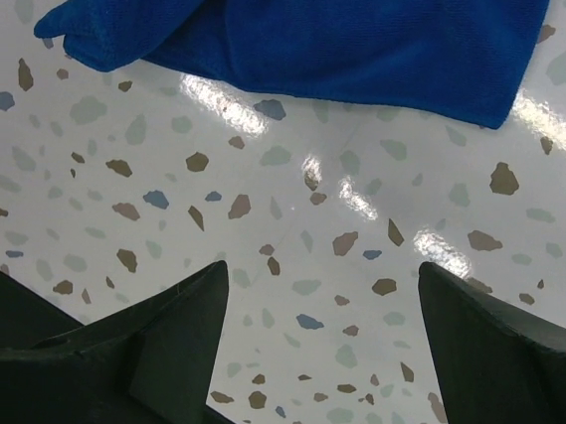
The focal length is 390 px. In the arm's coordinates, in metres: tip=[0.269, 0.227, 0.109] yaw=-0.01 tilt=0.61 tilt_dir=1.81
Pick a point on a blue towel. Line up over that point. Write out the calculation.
Blue towel: pixel (443, 47)
Going straight down, the gripper lands at: (352, 207)
Offset right in the image ~ 0.047 m
Offset up in the image ~ 0.090 m
Image right, in the arm's axes = (cos(yaw), sin(yaw)) = (cos(-0.01), sin(-0.01)) = (1.000, -0.010)
Image up, in the arm's axes = (-sin(yaw), cos(yaw)) = (0.010, 1.000)
Move = offset right * image right + offset up * image up = 0.047 * (1.000, -0.010) + 0.090 * (0.010, 1.000) = (0.048, 0.090) m
New position = tip + move = (0.269, 0.227) + (0.048, 0.090) = (0.317, 0.317) m
Length of the move = sqrt(0.048**2 + 0.090**2) = 0.102 m
Lined up before the move (within 0.02 m)? 0.102 >= 0.02, so no
